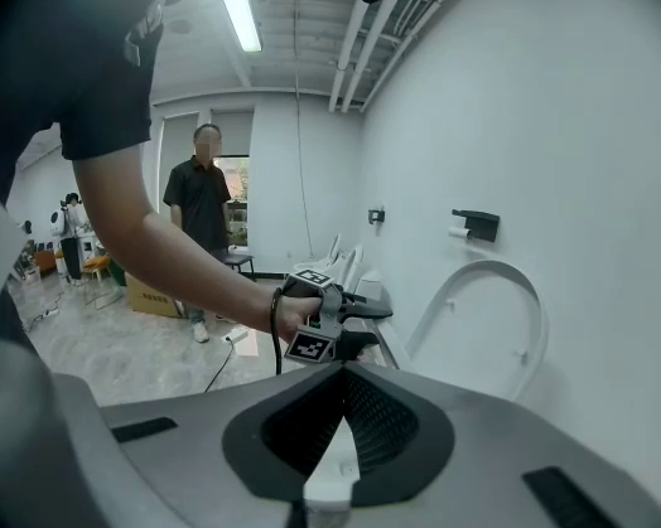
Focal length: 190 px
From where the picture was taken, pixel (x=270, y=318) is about 261mm away.
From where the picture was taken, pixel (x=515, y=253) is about 484mm away.
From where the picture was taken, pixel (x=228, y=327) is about 1669mm away.
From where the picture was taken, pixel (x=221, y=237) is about 1506mm away.
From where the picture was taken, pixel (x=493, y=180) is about 567mm away.
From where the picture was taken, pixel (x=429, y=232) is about 1014mm away.
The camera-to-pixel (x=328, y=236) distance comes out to 2905mm.
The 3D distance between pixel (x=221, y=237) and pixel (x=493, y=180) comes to 1811mm.
